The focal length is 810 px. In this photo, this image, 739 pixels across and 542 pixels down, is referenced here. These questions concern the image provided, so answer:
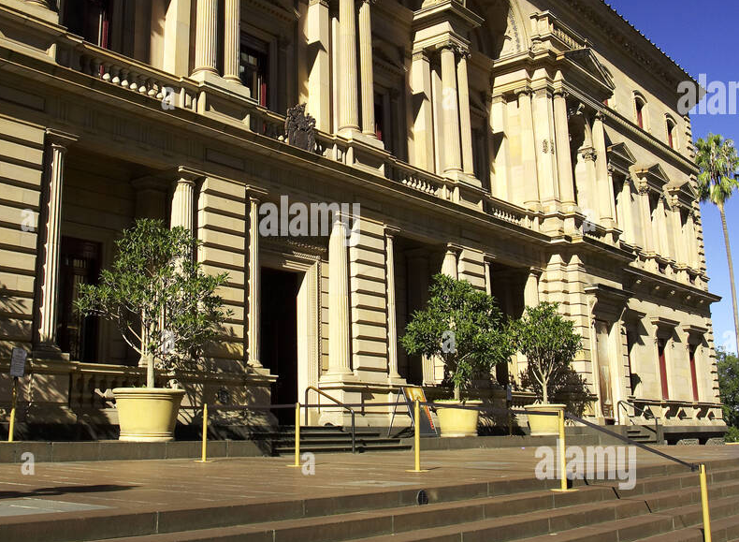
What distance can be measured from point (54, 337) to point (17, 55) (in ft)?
17.0

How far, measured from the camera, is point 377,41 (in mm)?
26833

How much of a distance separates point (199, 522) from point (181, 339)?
32.5 feet

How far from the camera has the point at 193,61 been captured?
778 inches

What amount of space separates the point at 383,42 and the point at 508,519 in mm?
21571

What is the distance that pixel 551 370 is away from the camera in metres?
26.7

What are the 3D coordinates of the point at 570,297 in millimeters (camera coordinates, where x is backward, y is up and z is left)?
(-30667, -963, -7355)

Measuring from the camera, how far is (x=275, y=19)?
77.2 ft

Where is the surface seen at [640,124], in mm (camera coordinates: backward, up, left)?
(-42097, 7401, -13575)

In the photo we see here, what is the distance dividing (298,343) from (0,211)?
936 centimetres

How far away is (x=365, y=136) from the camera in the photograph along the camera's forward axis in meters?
23.0

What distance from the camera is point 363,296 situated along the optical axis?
21990mm

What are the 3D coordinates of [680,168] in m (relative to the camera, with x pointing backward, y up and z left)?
(-46.45, 5.65, -17.14)

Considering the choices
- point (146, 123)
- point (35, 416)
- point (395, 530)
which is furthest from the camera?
point (146, 123)

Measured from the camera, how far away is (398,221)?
77.7 feet

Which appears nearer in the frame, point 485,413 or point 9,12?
point 9,12

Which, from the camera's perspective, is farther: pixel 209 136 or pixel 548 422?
pixel 548 422

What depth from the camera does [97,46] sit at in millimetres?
16866

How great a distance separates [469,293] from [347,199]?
14.2 ft

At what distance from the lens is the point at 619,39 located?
3988 centimetres

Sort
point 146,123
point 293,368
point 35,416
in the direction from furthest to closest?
point 293,368, point 146,123, point 35,416

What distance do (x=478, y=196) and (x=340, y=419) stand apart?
10.2 m

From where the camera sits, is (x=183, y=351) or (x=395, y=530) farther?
(x=183, y=351)
